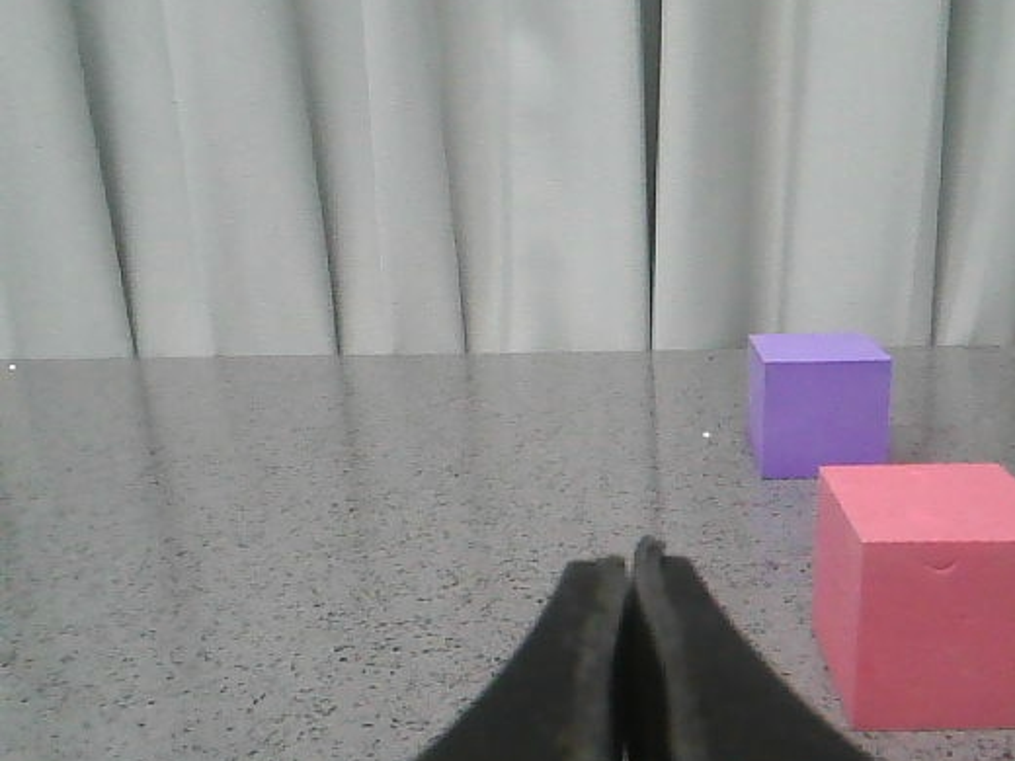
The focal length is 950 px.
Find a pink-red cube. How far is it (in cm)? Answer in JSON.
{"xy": [947, 564], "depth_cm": 26.5}
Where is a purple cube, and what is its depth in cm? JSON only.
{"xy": [816, 383], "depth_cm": 45.6}
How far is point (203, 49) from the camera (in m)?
0.668
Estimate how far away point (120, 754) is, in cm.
27.9
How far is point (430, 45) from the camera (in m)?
0.676
